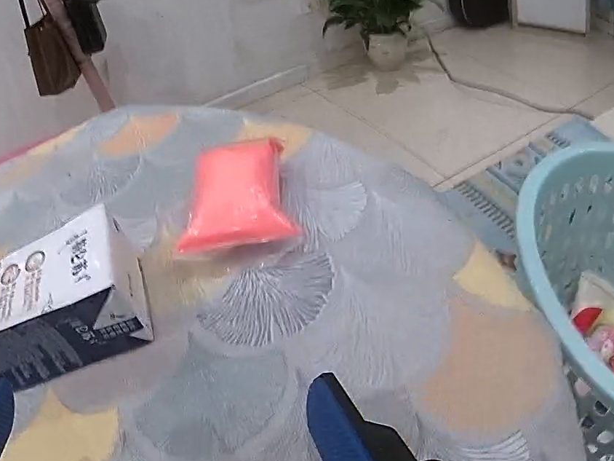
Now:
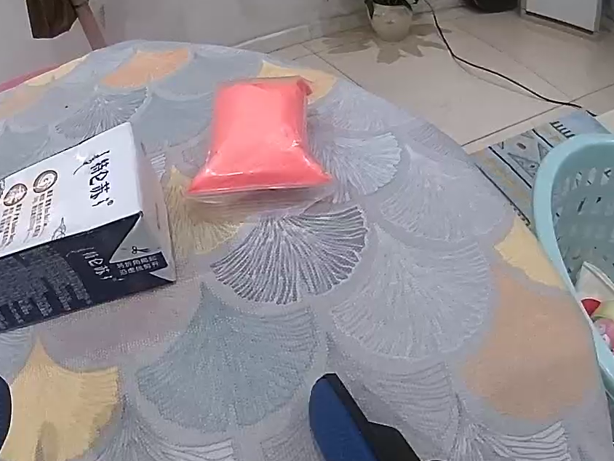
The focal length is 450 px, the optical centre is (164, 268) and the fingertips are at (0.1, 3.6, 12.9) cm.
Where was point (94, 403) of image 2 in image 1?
[98, 441]
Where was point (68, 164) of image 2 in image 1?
[54, 245]
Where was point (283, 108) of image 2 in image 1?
[255, 170]
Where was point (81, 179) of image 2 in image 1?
[64, 258]
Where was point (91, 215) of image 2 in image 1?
[73, 290]
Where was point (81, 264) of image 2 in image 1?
[70, 332]
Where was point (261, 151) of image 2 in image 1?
[236, 211]
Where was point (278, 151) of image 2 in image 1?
[251, 210]
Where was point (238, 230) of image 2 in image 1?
[220, 282]
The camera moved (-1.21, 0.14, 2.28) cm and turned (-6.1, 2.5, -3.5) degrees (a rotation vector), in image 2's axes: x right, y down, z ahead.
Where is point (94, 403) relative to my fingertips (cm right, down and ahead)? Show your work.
Same point in image 1: (98, 441)
Lens distortion: too large to triangulate
Depth by eye ≈ 14.1 cm
Right of the camera ≈ -2.3 cm
Down from the camera ≈ 4.4 cm
Offset = (right, down, depth) - fingertips = (-2.3, 4.4, 14.1) - (0.1, 3.6, 12.9) = (-2.4, 0.8, 1.2) cm
Would the fingertips close on that exact spot? maybe
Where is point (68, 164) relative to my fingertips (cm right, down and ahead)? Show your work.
Same point in image 1: (54, 245)
Lens distortion: too large to triangulate
Depth by eye ≈ 16.5 cm
Right of the camera = (x - centre x) × depth / focal length = (68 - 164) × 16.5 / 450 = -3.5 cm
Down from the camera = (y - centre y) × depth / focal length = (164 - 268) × 16.5 / 450 = -3.8 cm
Offset = (right, down, depth) - fingertips = (-3.5, -3.8, 16.5) - (0.1, 3.6, 12.9) = (-3.6, -7.4, 3.6) cm
Would the fingertips close on that exact spot? no
